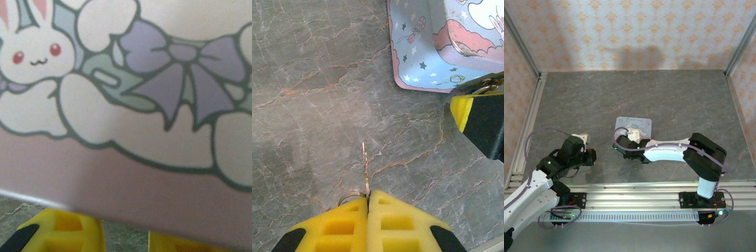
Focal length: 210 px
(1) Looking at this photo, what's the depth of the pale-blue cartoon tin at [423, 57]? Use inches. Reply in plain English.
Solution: That's 6.6 inches.
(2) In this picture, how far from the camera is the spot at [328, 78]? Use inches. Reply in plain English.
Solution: Roughly 7.2 inches from the viewpoint.
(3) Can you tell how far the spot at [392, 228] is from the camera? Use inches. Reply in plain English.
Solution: Somewhere near 2.8 inches.
